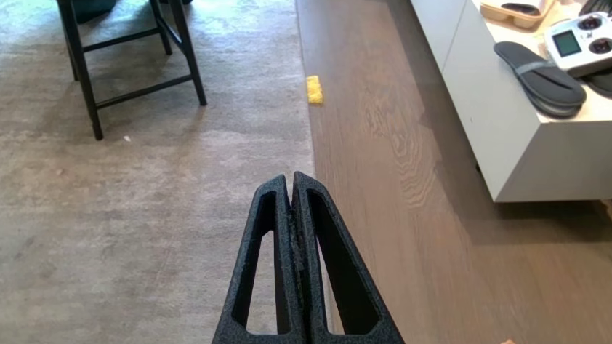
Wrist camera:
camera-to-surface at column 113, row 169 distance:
1.50 m.
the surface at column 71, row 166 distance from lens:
1.50 m.
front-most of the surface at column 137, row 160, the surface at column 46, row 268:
The surface at column 46, row 268.
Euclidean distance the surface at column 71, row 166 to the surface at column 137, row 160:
0.22 m.
